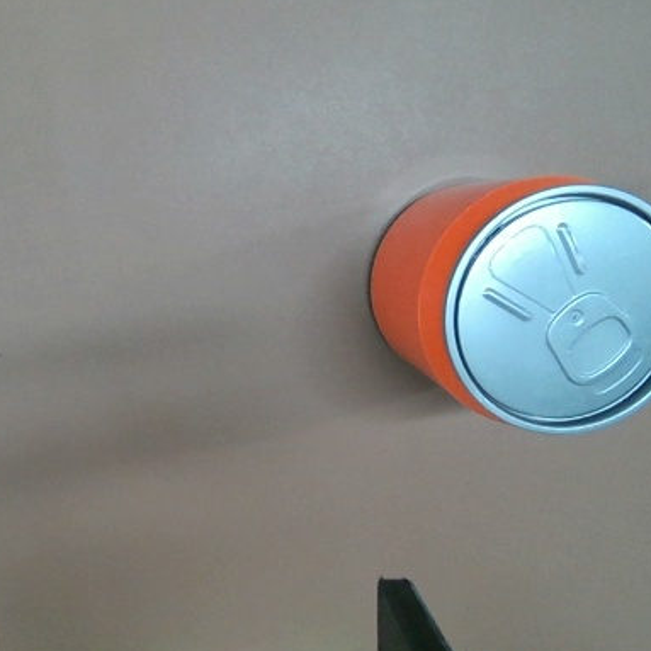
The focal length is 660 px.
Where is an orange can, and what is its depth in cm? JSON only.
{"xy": [539, 296], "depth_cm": 42.2}
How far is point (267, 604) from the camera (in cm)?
69.5
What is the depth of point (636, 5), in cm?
57.5
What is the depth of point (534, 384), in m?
0.434
